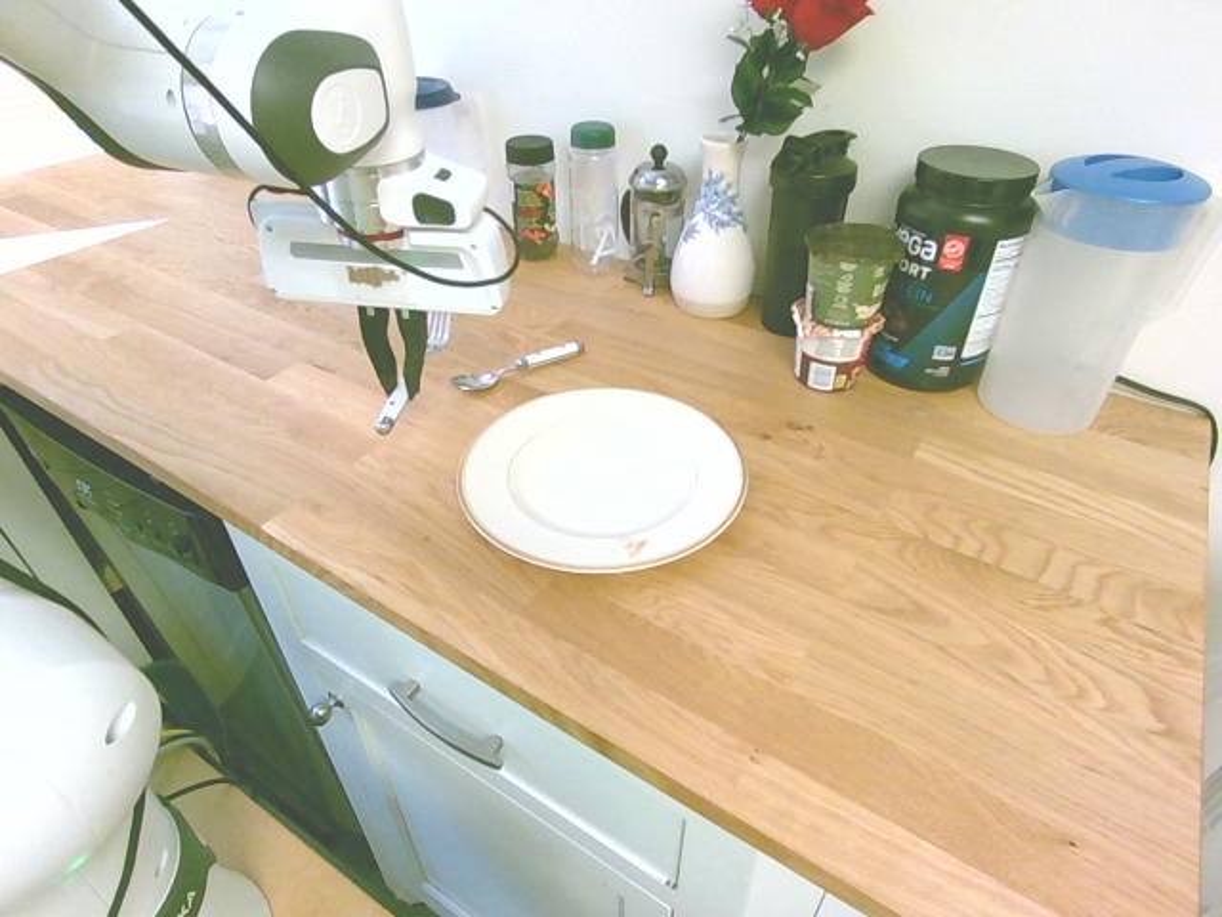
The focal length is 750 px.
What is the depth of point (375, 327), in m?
0.644
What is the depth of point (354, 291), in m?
0.616
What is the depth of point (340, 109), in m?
0.449
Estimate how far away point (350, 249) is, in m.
0.597
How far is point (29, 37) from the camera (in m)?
0.394
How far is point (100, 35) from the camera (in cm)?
43.0
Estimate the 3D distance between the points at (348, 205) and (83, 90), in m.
0.161
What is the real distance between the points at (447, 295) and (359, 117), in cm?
16.5
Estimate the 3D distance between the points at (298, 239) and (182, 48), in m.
0.183
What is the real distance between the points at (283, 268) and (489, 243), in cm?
17.4
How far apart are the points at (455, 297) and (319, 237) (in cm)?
11.3
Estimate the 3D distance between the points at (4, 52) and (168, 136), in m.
0.080
